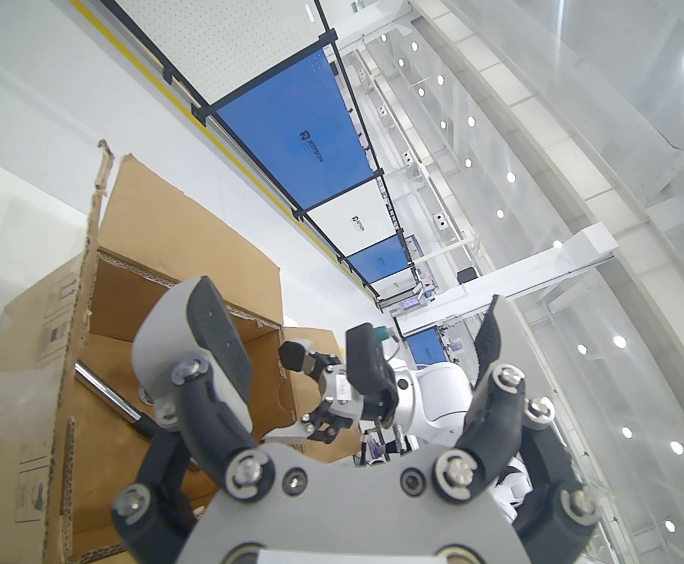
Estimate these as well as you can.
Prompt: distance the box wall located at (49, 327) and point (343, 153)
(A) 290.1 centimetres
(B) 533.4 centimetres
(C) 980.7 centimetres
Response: A

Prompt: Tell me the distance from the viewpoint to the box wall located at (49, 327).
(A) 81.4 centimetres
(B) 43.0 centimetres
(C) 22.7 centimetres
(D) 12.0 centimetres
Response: C

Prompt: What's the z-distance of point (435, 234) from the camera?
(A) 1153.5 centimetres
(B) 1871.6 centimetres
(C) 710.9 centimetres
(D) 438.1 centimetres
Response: C

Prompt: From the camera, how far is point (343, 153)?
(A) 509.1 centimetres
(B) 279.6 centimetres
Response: B

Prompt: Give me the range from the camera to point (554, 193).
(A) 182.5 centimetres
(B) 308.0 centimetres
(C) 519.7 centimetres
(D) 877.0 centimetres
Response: C

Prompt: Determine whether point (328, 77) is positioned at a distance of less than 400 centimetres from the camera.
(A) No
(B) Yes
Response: B

